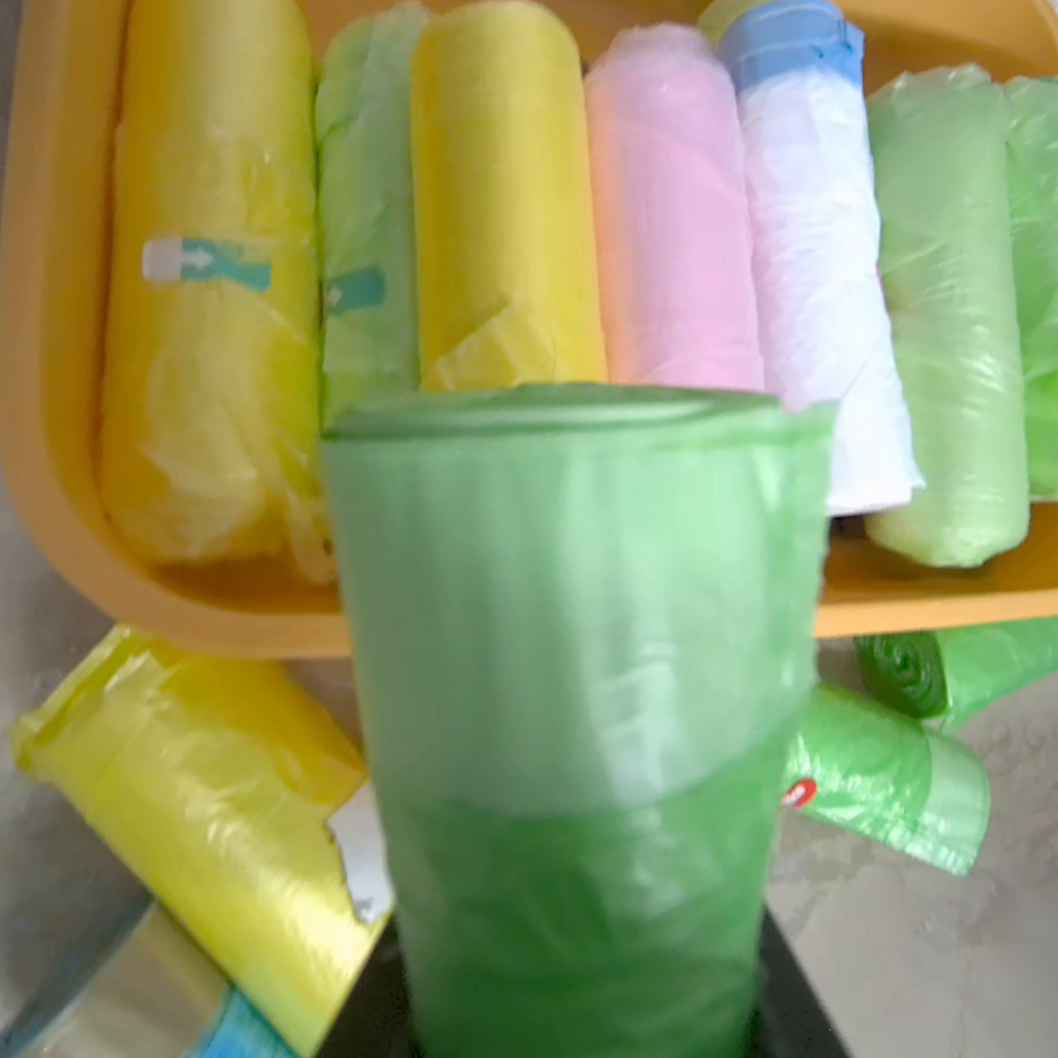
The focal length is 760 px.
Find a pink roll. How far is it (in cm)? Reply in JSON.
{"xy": [674, 248], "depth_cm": 18.7}
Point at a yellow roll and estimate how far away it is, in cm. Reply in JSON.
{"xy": [501, 116], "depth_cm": 17.3}
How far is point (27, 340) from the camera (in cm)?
14.5
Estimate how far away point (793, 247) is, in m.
0.211
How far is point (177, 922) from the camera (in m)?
0.171
